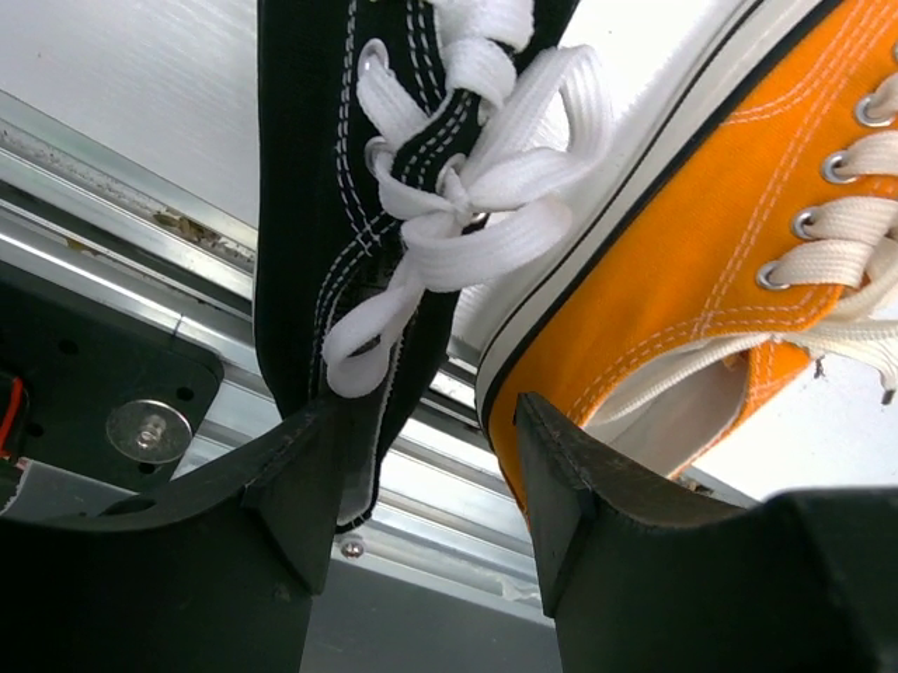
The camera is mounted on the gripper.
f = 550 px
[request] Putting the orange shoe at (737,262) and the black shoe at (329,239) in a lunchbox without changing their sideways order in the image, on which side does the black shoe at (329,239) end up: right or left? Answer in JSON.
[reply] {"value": "left"}
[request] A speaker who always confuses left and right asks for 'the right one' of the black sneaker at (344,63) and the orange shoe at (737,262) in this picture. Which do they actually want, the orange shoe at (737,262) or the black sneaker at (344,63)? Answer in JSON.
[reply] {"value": "the black sneaker"}
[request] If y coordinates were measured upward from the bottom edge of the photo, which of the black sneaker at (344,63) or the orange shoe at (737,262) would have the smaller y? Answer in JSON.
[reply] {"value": "the orange shoe"}
